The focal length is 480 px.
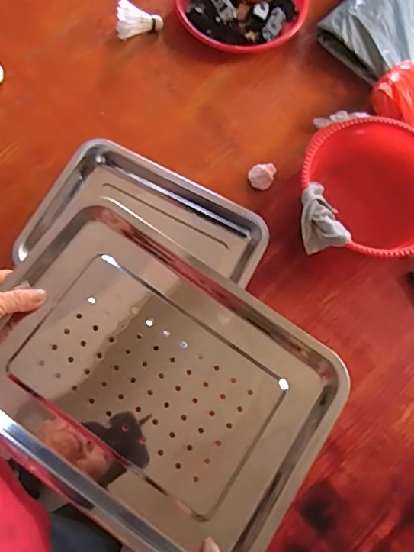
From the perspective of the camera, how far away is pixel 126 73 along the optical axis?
2.903ft

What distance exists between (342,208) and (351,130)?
0.127 meters

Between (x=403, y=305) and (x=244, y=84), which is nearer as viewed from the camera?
(x=403, y=305)

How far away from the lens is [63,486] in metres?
0.442

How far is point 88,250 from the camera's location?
1.673 ft

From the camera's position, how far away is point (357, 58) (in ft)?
2.956

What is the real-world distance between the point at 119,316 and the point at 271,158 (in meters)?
0.485

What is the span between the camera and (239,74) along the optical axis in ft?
2.971

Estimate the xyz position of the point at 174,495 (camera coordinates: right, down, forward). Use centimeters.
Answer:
(-3.3, 20.8, 45.6)

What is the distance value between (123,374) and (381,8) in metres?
0.861

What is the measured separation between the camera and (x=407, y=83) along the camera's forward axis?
0.863 metres

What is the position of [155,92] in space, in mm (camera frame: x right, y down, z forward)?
(-97, -336, 871)

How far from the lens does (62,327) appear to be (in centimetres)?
48.4

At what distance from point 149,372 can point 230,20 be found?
0.718m

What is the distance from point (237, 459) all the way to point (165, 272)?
204mm

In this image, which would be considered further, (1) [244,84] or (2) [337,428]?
(1) [244,84]

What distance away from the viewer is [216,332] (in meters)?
0.511

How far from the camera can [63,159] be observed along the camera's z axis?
0.832 m

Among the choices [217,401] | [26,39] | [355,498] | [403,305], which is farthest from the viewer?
[26,39]

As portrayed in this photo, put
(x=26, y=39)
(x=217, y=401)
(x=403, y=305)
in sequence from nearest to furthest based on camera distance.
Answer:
(x=217, y=401) < (x=403, y=305) < (x=26, y=39)

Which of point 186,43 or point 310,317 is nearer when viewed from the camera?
point 310,317

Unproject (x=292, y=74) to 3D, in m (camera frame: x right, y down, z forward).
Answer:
(0.157, -0.382, 0.924)

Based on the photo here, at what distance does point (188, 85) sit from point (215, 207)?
258 millimetres
